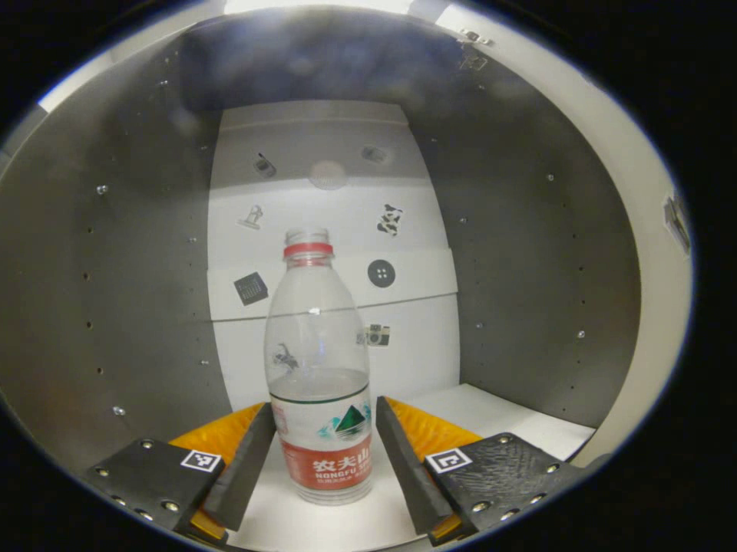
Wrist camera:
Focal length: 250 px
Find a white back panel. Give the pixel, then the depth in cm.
335,207, 35.5 centimeters
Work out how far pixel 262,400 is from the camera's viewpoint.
28.5 centimeters
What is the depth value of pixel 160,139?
13.8 centimeters
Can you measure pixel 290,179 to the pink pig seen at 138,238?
This photo doesn't show any pink pig.
